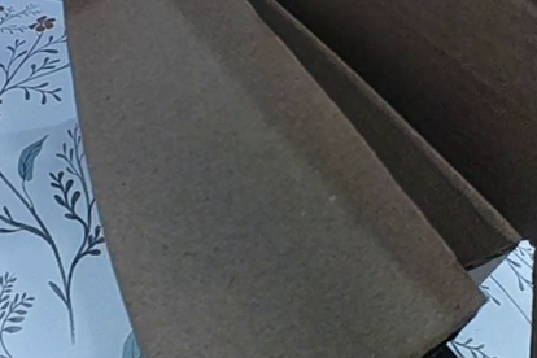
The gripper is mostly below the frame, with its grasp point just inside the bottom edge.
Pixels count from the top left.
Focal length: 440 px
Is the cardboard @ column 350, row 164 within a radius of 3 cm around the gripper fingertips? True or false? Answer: False.
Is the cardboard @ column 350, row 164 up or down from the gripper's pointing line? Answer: Up.
